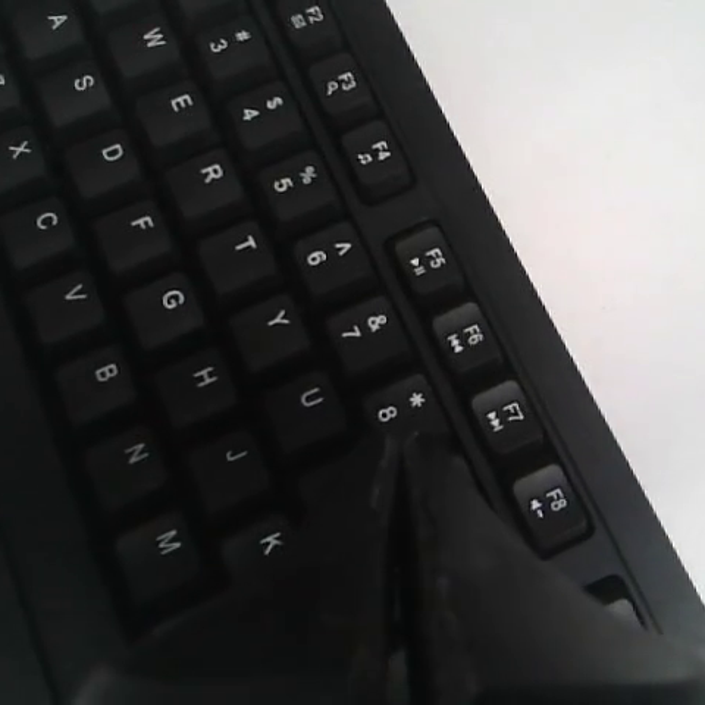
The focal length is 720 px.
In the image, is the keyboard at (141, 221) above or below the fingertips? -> above
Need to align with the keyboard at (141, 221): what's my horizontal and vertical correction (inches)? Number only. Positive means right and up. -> -2.2, +1.5
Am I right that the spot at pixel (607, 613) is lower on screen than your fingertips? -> yes
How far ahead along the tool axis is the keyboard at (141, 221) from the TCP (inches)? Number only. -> 2.4
